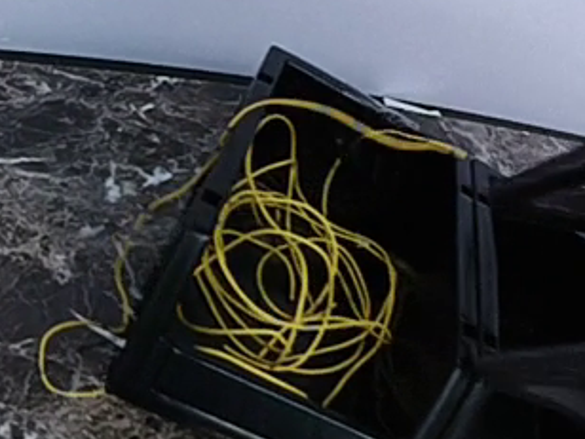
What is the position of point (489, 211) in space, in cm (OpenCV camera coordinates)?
(9.6, -0.4, 30.9)

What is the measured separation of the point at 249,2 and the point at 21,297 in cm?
26.0

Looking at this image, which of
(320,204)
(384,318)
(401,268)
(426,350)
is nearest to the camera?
(426,350)

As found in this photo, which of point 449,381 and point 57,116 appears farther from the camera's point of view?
point 57,116

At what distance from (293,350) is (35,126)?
0.569 ft

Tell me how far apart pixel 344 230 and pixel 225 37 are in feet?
0.567

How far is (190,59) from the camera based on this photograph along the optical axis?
44.1cm

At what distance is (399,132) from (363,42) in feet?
0.615

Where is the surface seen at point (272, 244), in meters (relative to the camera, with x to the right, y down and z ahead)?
(-0.010, 0.013, 0.333)

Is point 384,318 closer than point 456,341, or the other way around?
point 456,341

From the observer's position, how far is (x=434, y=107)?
0.586 metres

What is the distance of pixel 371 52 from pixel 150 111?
0.210 m

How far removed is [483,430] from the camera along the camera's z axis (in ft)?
1.060

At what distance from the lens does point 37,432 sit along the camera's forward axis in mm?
220

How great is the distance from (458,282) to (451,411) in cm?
5.5

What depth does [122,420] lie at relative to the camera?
240 millimetres

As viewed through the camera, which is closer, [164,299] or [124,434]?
[164,299]

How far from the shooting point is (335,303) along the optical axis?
0.327 metres

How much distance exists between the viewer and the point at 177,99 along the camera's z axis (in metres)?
0.385

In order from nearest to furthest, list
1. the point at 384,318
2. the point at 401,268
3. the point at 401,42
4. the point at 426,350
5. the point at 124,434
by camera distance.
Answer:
the point at 124,434, the point at 426,350, the point at 384,318, the point at 401,268, the point at 401,42

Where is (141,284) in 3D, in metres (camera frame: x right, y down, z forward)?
(-0.068, 0.029, 0.286)

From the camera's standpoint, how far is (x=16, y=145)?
0.993 feet

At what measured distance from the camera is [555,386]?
0.188m
